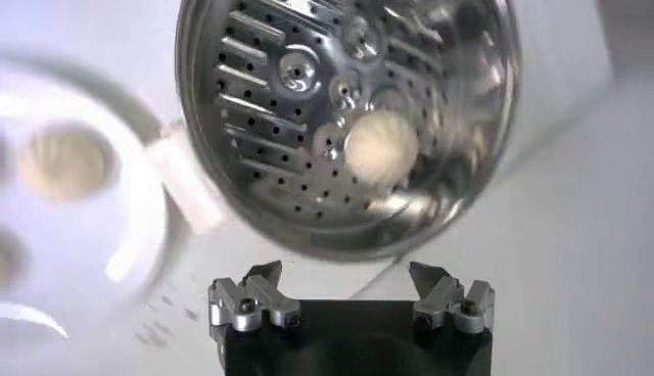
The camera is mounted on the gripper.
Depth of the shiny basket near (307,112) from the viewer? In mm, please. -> 332 mm
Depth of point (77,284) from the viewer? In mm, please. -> 413 mm
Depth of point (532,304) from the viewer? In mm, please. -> 707 mm
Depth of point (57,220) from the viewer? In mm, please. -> 394 mm
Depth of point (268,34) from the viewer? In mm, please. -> 308 mm
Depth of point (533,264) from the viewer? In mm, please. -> 686 mm
